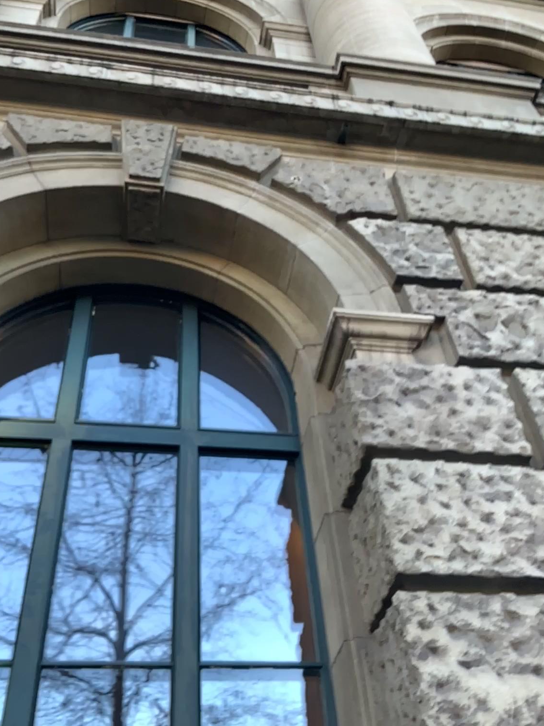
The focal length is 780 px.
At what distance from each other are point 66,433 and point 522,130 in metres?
3.09

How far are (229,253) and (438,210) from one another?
3.59 ft

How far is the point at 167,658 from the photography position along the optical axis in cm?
271

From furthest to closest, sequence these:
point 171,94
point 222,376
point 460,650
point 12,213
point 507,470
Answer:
point 222,376
point 171,94
point 12,213
point 507,470
point 460,650

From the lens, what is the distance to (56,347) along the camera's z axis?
408 cm

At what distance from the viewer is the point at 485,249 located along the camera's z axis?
12.3 ft

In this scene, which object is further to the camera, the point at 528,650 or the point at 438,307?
the point at 438,307

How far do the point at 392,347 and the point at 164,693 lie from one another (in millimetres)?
1579

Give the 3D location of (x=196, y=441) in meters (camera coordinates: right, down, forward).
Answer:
(-0.33, 0.34, 3.39)

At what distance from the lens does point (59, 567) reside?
2922mm

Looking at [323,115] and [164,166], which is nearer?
[164,166]

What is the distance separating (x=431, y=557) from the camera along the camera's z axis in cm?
241

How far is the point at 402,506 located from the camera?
99.5 inches

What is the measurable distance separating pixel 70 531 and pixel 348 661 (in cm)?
120

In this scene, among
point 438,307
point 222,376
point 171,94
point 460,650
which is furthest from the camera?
point 222,376

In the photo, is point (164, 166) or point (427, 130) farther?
point (427, 130)

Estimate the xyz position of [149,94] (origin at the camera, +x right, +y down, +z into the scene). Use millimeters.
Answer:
(-654, -1439, 4174)

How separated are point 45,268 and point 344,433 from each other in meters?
1.67

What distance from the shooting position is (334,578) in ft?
9.23

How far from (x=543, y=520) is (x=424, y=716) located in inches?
31.6

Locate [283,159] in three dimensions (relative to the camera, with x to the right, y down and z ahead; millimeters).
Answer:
(61, -1074, 4109)

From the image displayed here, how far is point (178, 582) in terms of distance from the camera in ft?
9.46

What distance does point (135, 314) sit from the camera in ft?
14.1
